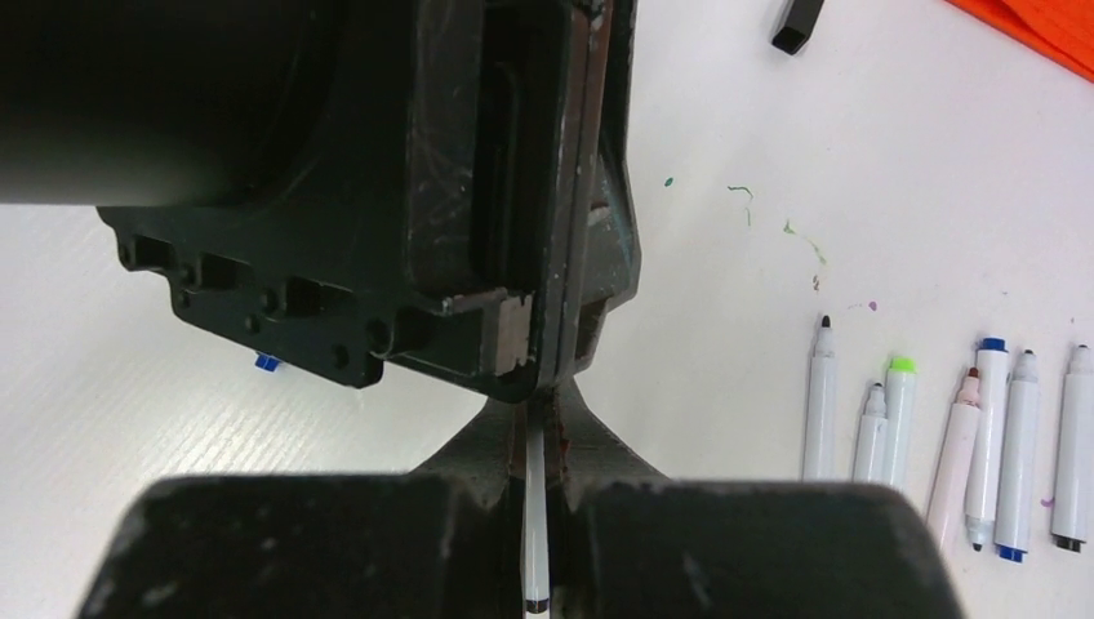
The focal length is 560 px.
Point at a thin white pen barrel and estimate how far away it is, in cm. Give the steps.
Pixel: (1019, 437)
Opposite edges: (1010, 548), (1026, 380)
Size in pixels = sqrt((1026 - 1010)^2 + (548 - 380)^2) = 169 px
Actual size ≈ 6.7 cm
Depth = focal length * actual size / size in pixels = 560 * 6.7 / 169 = 22.2 cm
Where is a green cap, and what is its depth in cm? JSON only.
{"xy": [902, 361], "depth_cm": 22.2}
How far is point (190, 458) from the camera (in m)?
0.190
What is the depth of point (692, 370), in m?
0.216
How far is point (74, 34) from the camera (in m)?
0.041
